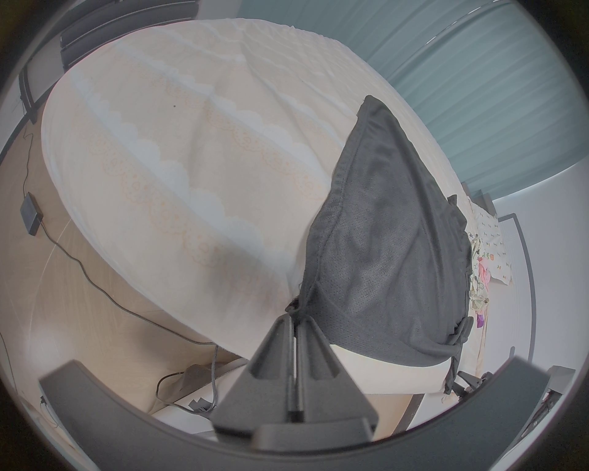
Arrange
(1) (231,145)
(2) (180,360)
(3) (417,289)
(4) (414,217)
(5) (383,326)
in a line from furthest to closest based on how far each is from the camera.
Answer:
1. (2) (180,360)
2. (4) (414,217)
3. (3) (417,289)
4. (5) (383,326)
5. (1) (231,145)

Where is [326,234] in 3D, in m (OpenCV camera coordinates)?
(0.023, -0.001, 0.111)

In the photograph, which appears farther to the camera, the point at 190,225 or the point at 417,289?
the point at 417,289

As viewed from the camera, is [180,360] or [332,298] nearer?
[332,298]

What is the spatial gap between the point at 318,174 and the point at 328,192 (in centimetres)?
1.7

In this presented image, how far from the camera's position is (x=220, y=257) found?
0.083 m

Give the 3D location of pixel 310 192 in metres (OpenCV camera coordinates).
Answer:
(0.013, -0.032, 0.117)

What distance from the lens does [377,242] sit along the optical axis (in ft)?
0.437

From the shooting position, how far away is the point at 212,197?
8.7cm

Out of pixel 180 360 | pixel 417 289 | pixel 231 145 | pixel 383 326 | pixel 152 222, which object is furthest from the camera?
pixel 180 360

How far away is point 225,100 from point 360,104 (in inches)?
10.28

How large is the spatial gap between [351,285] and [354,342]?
0.157ft

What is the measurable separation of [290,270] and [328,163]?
103 millimetres

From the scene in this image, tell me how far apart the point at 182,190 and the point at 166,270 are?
4.7 cm

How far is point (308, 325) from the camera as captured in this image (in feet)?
0.242

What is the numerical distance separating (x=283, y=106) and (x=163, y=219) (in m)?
0.148

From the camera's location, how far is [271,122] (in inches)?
4.59

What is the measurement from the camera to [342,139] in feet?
0.529

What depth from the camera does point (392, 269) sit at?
0.131m

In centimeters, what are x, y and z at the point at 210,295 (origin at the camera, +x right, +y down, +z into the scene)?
(-4.6, 3.3, 8.0)

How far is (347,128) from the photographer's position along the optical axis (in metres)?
0.174

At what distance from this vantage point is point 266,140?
0.365 ft

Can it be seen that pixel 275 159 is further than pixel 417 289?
No
